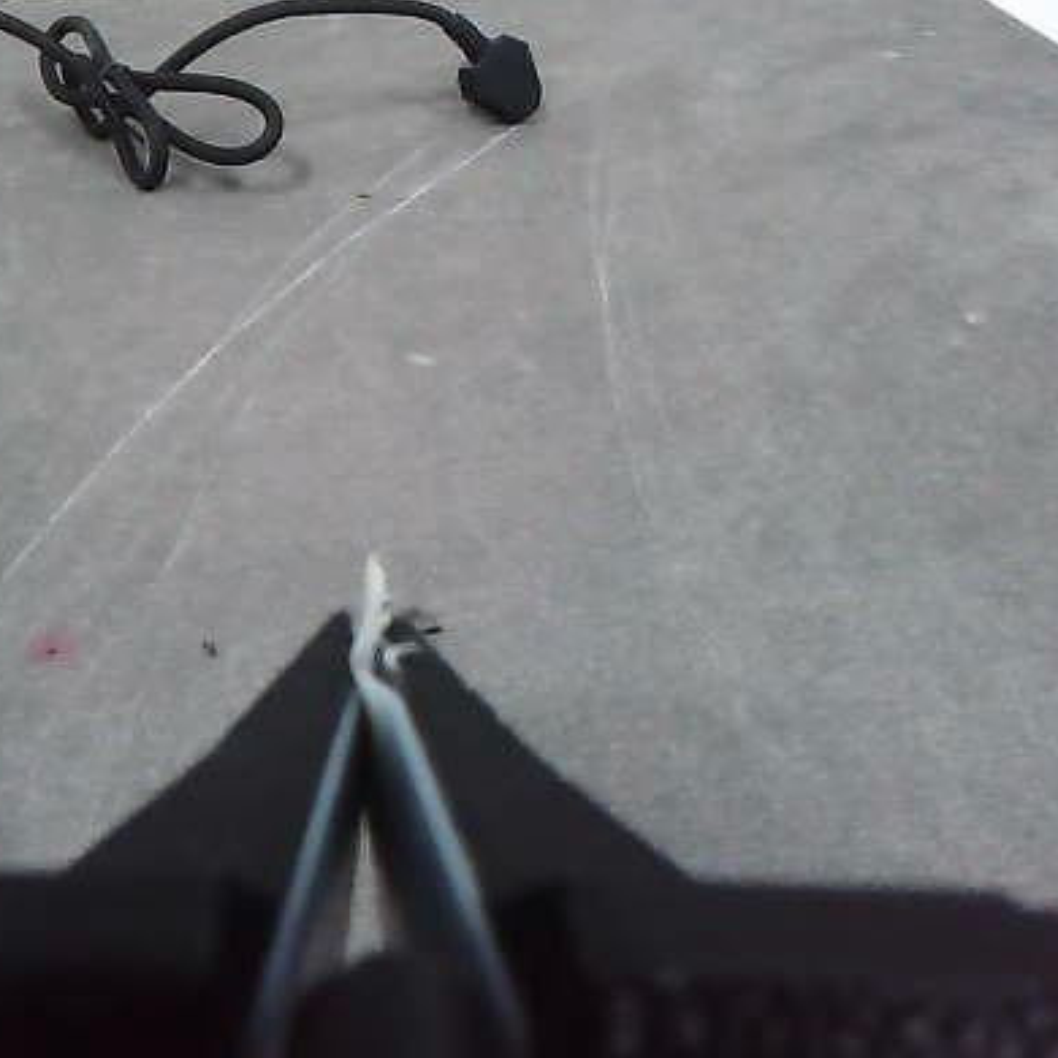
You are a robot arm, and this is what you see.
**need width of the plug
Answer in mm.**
Somewhere near 33 mm.

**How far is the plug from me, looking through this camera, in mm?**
About 537 mm from the camera.

